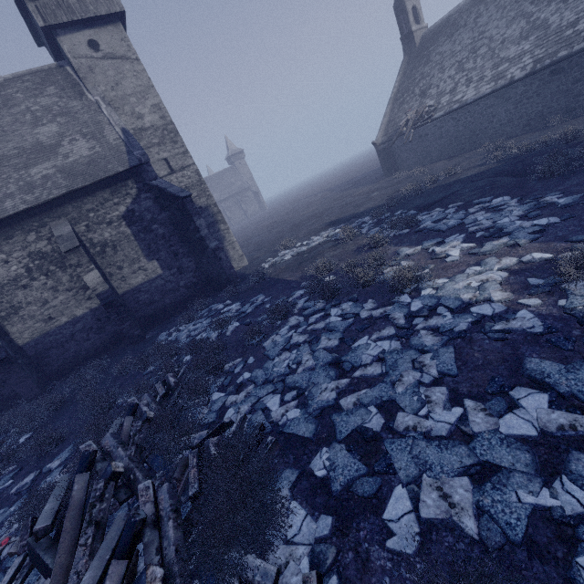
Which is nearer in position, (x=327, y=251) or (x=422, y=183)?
(x=327, y=251)

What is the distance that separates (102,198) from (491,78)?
73.2 feet

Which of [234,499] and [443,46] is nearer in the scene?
[234,499]

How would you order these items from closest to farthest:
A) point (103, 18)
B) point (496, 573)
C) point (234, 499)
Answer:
1. point (496, 573)
2. point (234, 499)
3. point (103, 18)

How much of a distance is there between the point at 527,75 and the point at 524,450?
67.8ft

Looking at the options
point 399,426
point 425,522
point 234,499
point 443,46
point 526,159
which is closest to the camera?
point 425,522

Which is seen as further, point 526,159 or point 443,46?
point 443,46

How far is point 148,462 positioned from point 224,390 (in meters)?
1.88

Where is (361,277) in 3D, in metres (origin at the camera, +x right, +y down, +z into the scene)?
(1.89, -0.38, 7.91)

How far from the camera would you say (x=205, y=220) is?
1736cm

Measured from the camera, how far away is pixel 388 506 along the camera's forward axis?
9.76ft

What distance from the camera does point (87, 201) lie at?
1283cm

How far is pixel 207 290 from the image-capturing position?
15.5 metres

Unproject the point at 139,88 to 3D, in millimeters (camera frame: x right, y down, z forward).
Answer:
(-7905, -10500, 15102)

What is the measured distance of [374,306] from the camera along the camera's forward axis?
666cm

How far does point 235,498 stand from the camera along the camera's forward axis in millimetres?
3584

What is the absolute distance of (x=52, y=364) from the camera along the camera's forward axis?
13008 mm

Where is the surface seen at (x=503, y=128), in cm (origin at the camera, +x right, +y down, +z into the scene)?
(1274, -988, 1761)

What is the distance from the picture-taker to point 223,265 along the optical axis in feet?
47.1

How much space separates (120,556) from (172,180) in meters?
16.6

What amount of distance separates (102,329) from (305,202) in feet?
112

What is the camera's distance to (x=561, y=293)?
4.52 m

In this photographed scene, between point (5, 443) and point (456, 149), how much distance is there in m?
27.8
